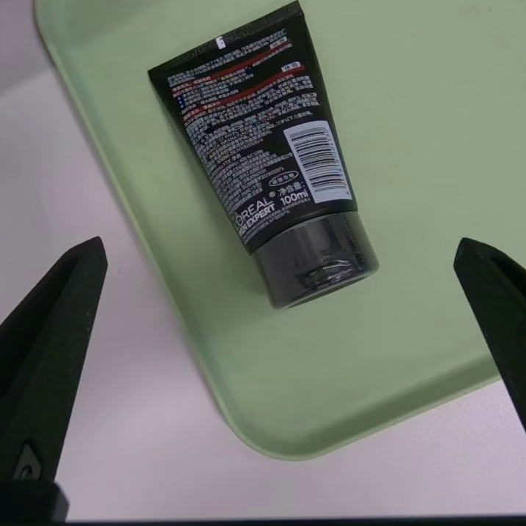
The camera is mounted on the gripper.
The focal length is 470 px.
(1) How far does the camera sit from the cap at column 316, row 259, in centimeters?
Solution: 18.2
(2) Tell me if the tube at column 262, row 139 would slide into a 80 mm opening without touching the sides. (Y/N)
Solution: Y
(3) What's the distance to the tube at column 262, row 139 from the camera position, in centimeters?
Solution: 19.5
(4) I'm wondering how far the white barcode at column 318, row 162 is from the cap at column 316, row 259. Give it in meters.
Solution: 0.039
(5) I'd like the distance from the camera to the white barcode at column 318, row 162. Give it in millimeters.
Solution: 188
